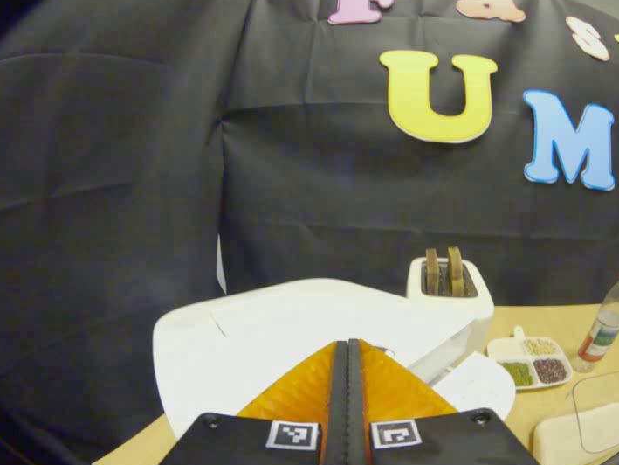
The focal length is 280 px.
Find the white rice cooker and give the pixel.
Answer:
(271, 333)

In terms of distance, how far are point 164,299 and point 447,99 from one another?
1112 millimetres

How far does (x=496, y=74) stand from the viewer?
0.528 metres

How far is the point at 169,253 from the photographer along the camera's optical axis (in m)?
0.834

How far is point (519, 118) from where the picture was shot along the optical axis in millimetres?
534

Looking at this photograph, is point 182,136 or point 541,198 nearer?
point 541,198

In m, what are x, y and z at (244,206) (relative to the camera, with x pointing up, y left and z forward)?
(0.096, 0.219, 0.918)

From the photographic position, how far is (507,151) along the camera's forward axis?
575 mm

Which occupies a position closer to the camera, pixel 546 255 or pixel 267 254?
pixel 546 255

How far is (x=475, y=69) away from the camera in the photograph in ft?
1.798

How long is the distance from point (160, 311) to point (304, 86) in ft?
3.097

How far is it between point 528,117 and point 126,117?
3.680 feet

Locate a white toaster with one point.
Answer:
[449, 291]

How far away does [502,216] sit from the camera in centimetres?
62.4

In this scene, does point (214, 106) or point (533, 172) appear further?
point (214, 106)

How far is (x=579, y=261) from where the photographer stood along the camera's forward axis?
53.5 cm

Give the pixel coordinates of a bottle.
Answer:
(607, 324)

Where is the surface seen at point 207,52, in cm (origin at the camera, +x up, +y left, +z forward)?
(71.3, 39.3, 74.9)

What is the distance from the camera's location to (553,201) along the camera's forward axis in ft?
1.795

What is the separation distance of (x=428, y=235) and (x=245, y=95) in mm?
788
